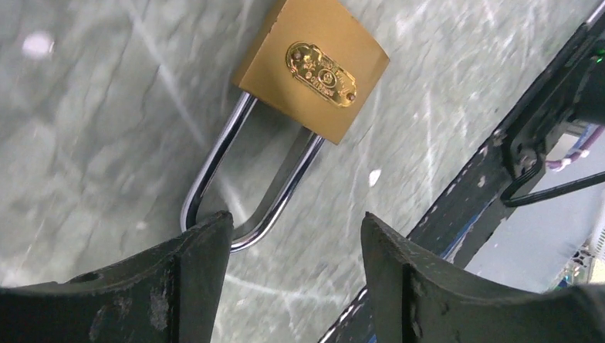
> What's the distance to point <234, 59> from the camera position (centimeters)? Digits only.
12.7
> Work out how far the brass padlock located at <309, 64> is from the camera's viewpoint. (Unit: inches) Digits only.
4.9
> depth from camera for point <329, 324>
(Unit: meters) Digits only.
0.238
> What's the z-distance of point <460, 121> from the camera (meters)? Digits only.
0.223
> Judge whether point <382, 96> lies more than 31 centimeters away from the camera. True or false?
False.
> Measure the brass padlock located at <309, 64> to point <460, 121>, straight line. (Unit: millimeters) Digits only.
144
